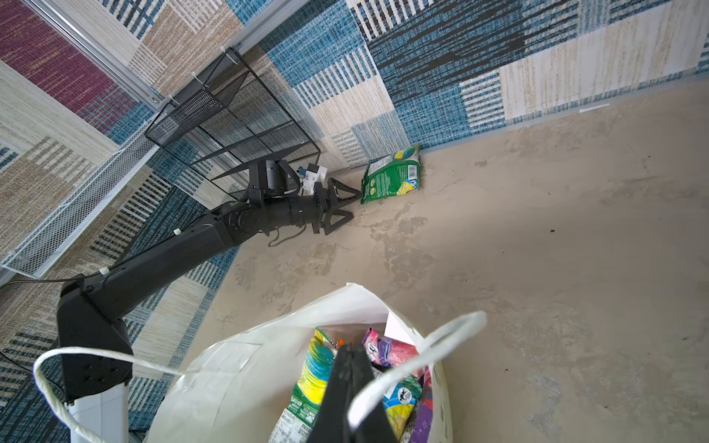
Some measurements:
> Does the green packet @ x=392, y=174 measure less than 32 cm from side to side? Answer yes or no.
Yes
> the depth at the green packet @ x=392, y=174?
57.2 cm
